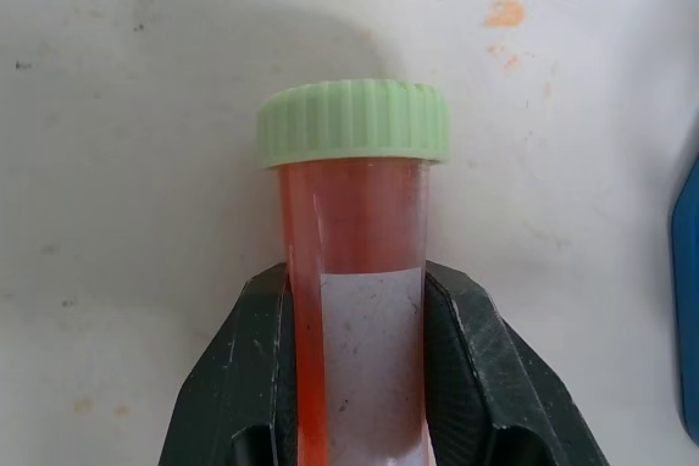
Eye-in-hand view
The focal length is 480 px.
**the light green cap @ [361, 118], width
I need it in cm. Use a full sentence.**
Side to side, the width of the light green cap @ [361, 118] is about 1.1 centimetres.

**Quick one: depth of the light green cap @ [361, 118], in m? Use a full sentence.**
The range from the camera to the light green cap @ [361, 118] is 0.073 metres.

